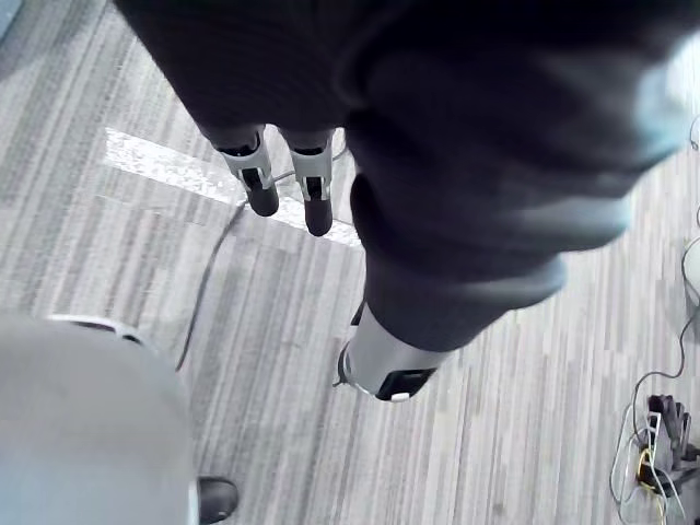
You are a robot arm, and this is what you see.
Distance of the spot at (300, 319) from camera < 90 cm? Answer yes or no.
Answer:
Yes.
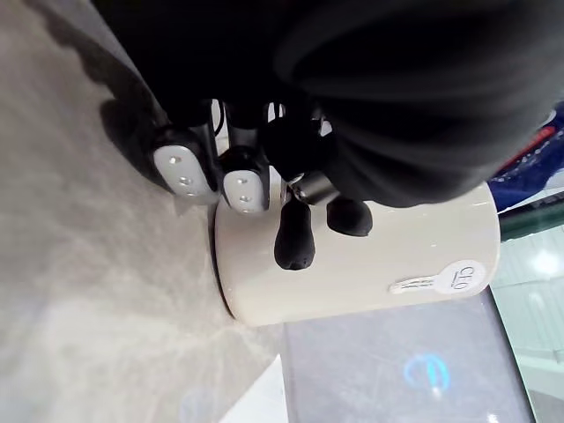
Distance of the spot at (219, 287) from camera < 29 cm? Answer yes or no.
Answer:
Yes.
